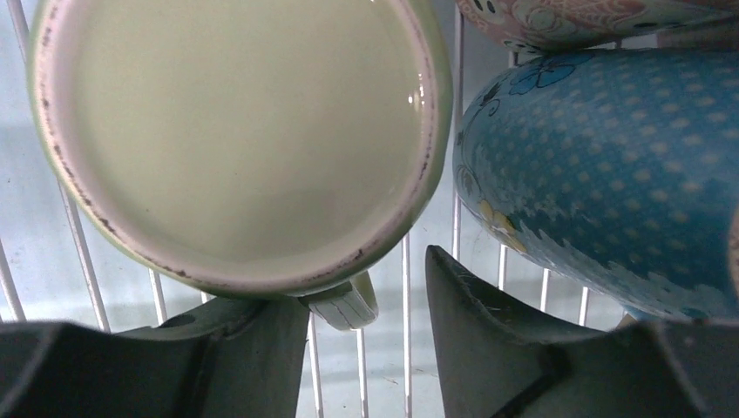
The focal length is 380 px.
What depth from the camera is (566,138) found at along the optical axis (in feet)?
0.313

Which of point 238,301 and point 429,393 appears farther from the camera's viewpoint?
point 429,393

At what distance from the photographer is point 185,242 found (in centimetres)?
7.5

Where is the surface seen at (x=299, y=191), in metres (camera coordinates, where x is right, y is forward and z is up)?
(-0.014, 0.075, 0.004)

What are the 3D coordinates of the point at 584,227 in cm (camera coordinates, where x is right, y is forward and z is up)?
(5.2, 9.2, -0.4)

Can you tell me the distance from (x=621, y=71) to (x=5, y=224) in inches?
11.06

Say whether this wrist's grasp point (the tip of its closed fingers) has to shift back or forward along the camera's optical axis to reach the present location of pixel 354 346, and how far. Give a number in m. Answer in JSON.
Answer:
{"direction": "forward", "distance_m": 0.086}

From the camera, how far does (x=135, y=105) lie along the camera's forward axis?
2.74 inches

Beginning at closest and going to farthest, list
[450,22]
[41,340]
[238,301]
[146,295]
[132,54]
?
1. [41,340]
2. [132,54]
3. [238,301]
4. [450,22]
5. [146,295]

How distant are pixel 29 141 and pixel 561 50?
0.246m

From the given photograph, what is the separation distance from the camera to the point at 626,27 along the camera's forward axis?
0.314 feet

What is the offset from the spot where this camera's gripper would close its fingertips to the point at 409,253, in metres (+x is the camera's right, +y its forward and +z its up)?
(0.024, 0.072, -0.008)

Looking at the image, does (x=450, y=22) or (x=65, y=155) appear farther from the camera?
(x=450, y=22)

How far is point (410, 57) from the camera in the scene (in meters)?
0.072

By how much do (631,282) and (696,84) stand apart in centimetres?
4.5

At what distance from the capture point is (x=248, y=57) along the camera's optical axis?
0.070 m

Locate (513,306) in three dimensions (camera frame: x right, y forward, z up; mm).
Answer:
(32, 83, -22)

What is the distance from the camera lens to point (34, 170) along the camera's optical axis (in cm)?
19.2

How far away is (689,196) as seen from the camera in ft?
0.228

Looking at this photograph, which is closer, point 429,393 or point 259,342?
point 259,342

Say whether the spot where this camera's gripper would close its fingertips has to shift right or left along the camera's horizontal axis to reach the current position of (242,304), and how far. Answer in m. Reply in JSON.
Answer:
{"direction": "left", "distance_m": 0.028}

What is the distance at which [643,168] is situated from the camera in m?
0.077

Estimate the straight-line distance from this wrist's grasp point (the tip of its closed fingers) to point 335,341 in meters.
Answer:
0.108

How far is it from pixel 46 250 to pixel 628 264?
26.4 centimetres

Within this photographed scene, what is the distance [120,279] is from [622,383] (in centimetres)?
24.3

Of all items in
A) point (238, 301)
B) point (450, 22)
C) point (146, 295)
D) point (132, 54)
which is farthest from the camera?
point (146, 295)

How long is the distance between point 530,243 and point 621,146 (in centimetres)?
4.3
